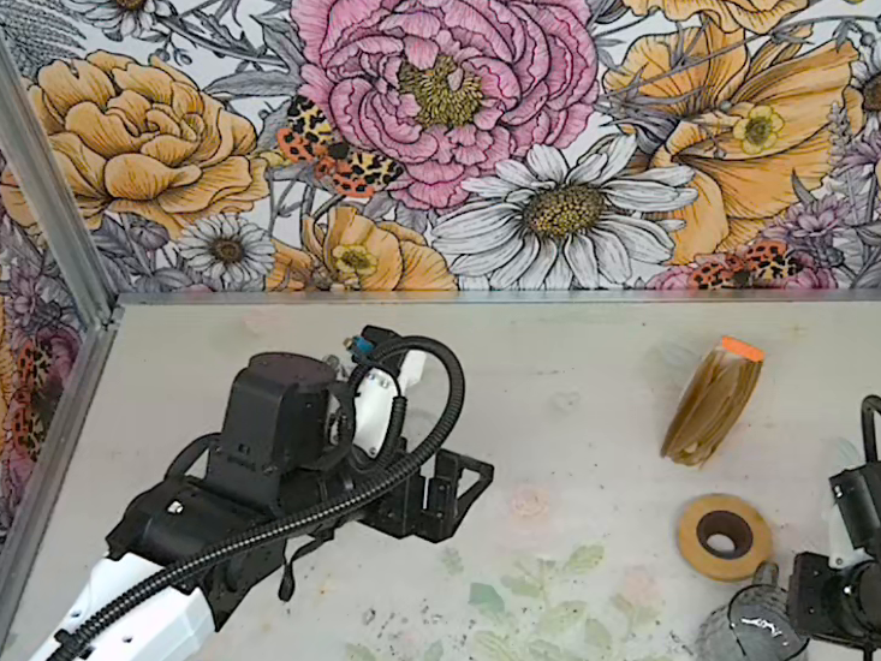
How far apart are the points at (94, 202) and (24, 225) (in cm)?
9.8
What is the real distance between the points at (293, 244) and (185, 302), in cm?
19.7
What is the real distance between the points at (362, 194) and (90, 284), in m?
0.40
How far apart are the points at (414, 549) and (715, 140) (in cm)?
60.2
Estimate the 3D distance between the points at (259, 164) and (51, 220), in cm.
27.4
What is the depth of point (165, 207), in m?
1.18
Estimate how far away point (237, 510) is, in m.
0.56
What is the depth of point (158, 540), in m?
0.53
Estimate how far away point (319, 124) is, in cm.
108.7
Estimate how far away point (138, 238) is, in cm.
122.1
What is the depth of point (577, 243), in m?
1.23
